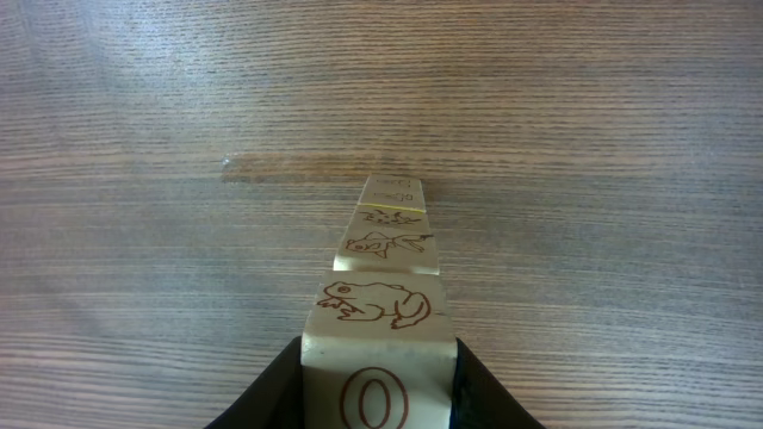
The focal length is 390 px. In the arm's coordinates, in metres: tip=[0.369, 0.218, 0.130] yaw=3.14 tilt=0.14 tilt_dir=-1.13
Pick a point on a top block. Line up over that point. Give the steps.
Top block: pixel (390, 191)
Going straight down, the gripper lands at: (377, 355)
Gap right in the image ≈ -0.001 m
Gap up in the image ≈ 0.015 m
Image right, in the arm's axes = (cos(yaw), sin(yaw)) = (cos(3.14), sin(3.14)) = (-1.000, 0.002)
Image up, in the arm's axes = (-sin(yaw), cos(yaw)) = (-0.002, -1.000)
Move = gap right × image right + gap up × image up = -0.001 × (-1.000, 0.002) + 0.015 × (-0.002, -1.000) = (0.001, -0.015) m
Target = tip + move = (0.369, 0.218) + (0.001, -0.015) = (0.370, 0.203) m
Length of the move = √(0.001² + (-0.015)²) = 0.015 m
Lined up before moving (within 0.02 m)? 0.015 < 0.02, so yes
